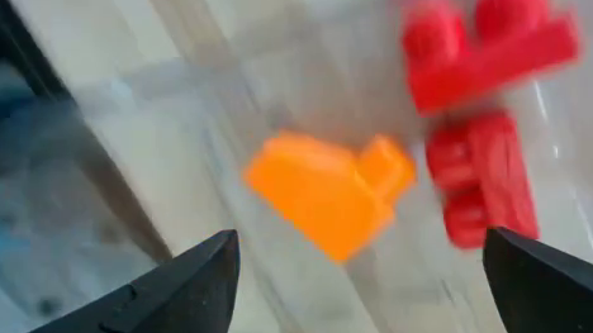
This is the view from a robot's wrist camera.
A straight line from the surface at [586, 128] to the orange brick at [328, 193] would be 5 inches long.
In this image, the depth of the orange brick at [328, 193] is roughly 7 inches.
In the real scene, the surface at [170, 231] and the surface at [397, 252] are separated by 5 inches, point to point.
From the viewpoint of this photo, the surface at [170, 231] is 10 inches away.
